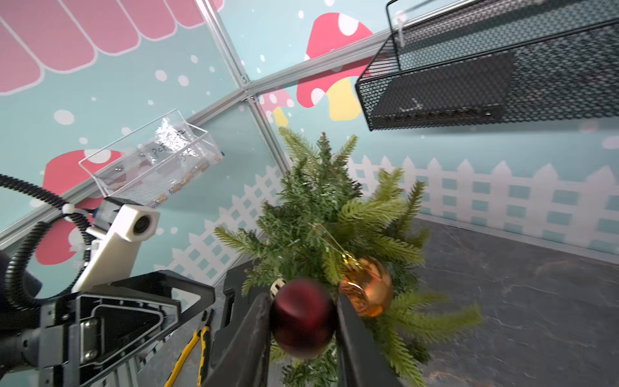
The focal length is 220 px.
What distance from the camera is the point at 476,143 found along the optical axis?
0.437 metres

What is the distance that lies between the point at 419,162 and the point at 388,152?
3.23 inches

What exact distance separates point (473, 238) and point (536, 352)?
0.210m

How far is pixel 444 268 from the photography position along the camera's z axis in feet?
1.553

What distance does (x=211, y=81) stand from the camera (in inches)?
27.28

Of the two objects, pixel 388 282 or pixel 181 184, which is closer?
pixel 388 282

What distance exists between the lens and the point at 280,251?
0.225 meters

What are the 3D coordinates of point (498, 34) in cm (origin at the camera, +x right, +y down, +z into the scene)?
(27.8, -20.5, 30.9)

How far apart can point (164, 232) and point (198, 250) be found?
0.123 metres

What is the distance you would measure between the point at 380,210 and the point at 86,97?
0.694 m

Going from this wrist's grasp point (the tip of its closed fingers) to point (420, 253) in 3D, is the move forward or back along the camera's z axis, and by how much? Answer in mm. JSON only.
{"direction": "forward", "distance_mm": 94}

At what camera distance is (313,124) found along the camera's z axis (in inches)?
27.43

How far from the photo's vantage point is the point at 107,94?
52.9cm

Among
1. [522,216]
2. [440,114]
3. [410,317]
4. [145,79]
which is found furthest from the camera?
[145,79]

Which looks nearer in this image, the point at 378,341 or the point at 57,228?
the point at 378,341

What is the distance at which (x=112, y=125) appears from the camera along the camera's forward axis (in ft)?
1.777

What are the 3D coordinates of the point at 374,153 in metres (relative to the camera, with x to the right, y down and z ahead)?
(0.198, -0.091, 0.609)

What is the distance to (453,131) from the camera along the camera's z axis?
450 millimetres

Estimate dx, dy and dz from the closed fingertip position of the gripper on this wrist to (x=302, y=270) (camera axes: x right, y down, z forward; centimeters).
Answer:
(-0.8, 3.4, 14.2)

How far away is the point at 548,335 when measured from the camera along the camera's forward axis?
1.113 ft

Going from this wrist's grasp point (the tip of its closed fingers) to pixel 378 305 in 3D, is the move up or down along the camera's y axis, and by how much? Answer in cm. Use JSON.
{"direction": "down", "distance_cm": 3.7}

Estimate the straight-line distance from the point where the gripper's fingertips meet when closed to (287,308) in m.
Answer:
0.021

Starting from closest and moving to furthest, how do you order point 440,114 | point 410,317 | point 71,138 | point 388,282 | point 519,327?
point 388,282 → point 410,317 → point 440,114 → point 519,327 → point 71,138

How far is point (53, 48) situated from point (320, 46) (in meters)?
0.580

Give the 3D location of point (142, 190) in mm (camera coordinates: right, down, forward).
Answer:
(-363, 7, 485)

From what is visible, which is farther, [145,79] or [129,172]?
[145,79]

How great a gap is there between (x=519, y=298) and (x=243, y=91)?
852 mm
